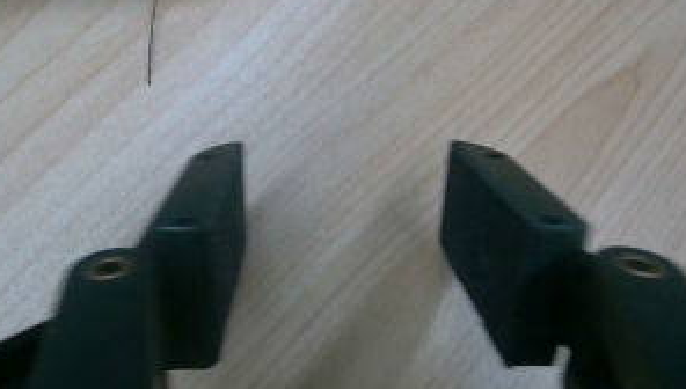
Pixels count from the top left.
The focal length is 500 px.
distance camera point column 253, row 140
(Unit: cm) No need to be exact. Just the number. 12
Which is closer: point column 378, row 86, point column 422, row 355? point column 422, row 355
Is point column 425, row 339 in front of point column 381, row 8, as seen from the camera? Yes.
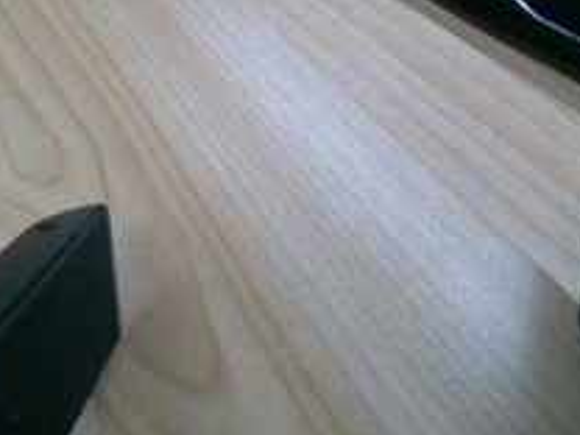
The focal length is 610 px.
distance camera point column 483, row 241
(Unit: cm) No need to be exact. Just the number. 11
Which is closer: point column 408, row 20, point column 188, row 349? point column 188, row 349
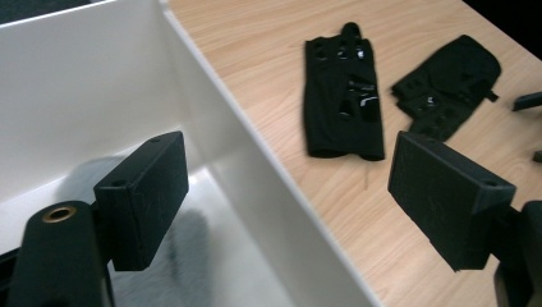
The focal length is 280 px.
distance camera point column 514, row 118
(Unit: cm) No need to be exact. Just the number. 40
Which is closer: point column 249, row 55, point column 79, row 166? point column 79, row 166
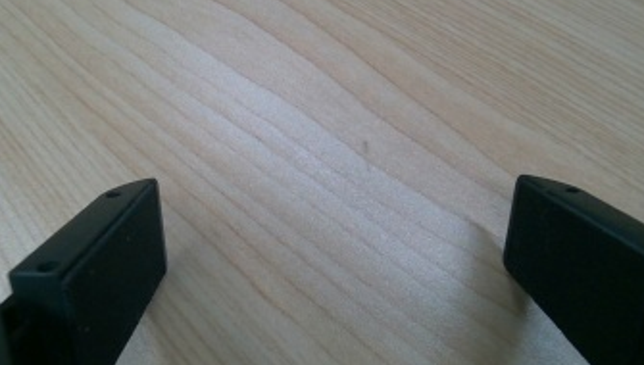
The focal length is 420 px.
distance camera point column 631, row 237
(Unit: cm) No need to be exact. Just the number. 7
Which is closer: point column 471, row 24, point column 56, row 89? point column 56, row 89
